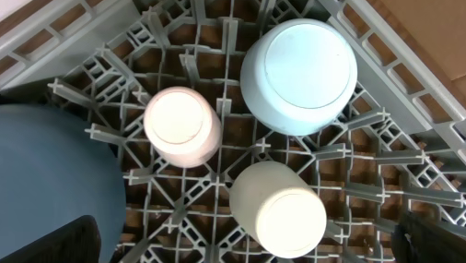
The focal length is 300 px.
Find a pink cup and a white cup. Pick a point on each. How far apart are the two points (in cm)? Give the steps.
Pink cup: at (182, 125), depth ≈ 24.7 cm
White cup: at (278, 210), depth ≈ 22.7 cm
Difference in the image plane ≈ 10.1 cm
Depth difference = 24.7 - 22.7 = 2.0 cm
Straight-line distance = sqrt(difference in the image plane^2 + depth difference^2) = sqrt(10.1^2 + 2.0^2) = 10.3 cm
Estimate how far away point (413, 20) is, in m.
0.370
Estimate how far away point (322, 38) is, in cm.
27.8
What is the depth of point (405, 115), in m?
0.333
